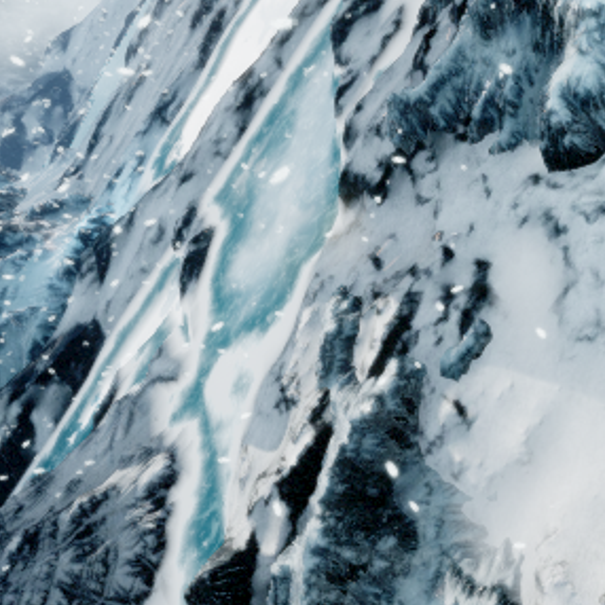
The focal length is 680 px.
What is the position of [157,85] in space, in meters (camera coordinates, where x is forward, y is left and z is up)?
(26.23, 4.84, 7.64)

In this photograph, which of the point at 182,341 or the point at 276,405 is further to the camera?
the point at 182,341

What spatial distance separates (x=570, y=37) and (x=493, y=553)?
12.6 ft

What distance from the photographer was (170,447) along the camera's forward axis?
9262 mm

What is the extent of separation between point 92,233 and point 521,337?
17453 millimetres

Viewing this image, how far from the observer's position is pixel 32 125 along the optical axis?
68134 mm

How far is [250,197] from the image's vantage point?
12.3 m

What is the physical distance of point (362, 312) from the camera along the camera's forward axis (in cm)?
630

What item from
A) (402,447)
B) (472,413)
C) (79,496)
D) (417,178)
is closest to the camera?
(472,413)

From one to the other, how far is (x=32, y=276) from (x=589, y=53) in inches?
772

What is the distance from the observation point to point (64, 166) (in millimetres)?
37046

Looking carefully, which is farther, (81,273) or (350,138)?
(81,273)

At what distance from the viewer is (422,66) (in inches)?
279

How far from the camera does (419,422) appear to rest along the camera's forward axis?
5058 millimetres

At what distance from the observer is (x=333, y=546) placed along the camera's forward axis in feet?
15.3

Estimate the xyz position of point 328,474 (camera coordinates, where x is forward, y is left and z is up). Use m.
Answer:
(5.13, -0.23, -1.32)

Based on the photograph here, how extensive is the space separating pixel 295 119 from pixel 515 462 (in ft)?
30.7

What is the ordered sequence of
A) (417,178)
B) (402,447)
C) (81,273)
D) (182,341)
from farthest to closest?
(81,273)
(182,341)
(417,178)
(402,447)

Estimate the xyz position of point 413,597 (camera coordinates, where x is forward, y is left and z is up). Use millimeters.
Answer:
(4227, -731, -1922)

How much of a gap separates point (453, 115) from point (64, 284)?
51.8 feet

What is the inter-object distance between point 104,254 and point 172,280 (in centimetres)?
372

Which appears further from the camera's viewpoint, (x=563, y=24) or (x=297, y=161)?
(x=297, y=161)

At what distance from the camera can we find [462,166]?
247 inches
